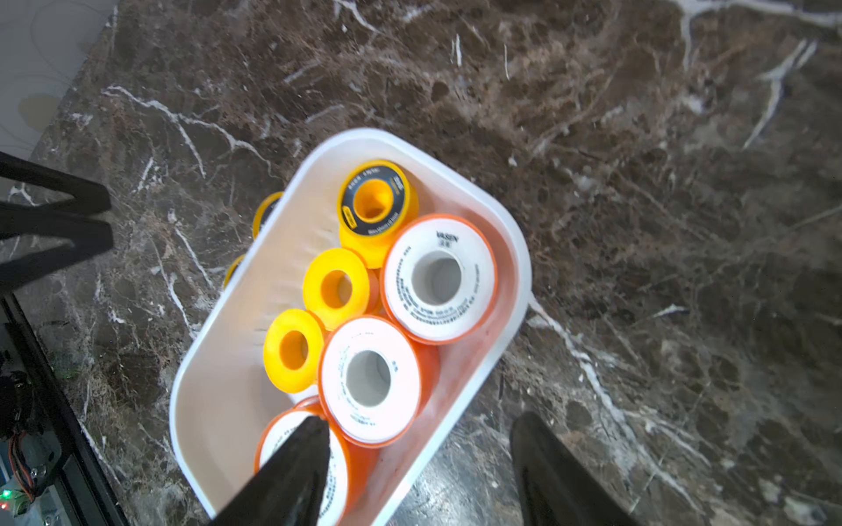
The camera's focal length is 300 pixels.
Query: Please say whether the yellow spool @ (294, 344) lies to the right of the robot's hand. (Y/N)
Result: N.
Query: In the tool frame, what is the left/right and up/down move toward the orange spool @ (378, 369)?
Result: Left 1.1 in / down 2.1 in.
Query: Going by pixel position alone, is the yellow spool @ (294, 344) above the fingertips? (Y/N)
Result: Y.
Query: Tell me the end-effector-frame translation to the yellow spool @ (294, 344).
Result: Left 4.0 in / down 2.8 in / forward 4.7 in.
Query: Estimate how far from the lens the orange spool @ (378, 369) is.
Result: Roughly 7.4 in.
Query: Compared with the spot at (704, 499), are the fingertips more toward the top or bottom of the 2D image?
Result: Top.
